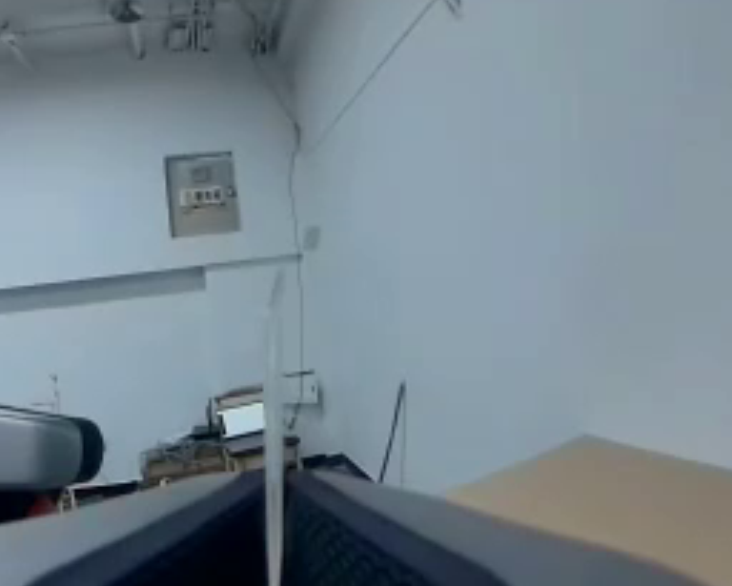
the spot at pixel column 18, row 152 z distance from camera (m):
2.05
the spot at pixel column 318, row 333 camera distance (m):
2.79
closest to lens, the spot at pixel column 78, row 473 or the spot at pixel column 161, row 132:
spot at pixel column 78, row 473
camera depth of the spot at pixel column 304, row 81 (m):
2.43
